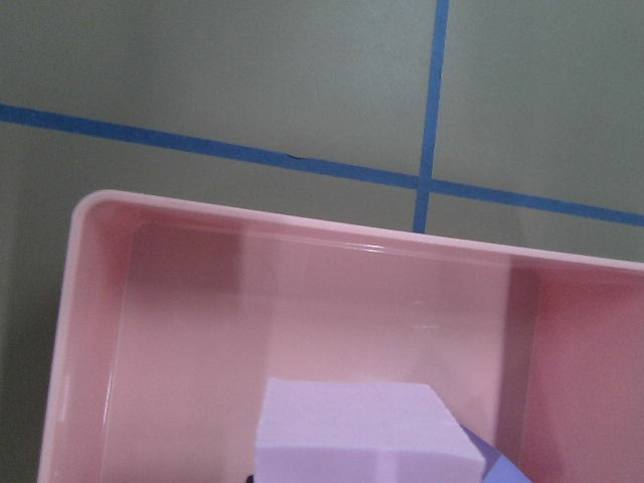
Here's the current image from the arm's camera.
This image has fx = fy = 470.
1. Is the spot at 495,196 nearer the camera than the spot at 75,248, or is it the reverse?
The spot at 75,248
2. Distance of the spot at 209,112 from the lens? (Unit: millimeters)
Approx. 307 millimetres
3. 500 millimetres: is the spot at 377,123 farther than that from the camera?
No
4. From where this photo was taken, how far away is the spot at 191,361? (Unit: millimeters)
Approx. 306 millimetres
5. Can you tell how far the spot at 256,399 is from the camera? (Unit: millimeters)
Approx. 317 millimetres
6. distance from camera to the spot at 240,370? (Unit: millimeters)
Approx. 314 millimetres
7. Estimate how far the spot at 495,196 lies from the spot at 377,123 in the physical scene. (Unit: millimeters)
Approx. 109 millimetres
